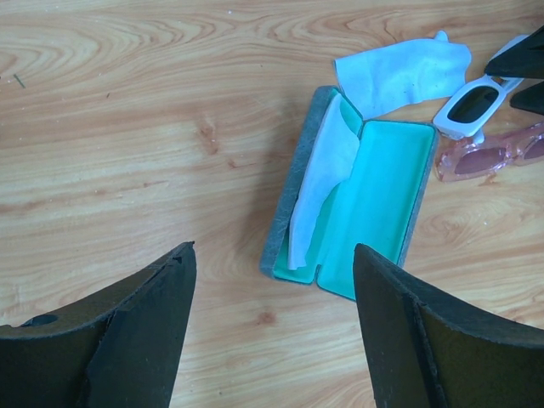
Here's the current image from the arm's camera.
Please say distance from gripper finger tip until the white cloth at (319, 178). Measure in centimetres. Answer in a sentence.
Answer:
It measures 15.3 cm.
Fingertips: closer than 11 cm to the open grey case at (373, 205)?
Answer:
Nope
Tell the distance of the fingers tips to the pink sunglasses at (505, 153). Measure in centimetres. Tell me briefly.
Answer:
30.1 cm, roughly.
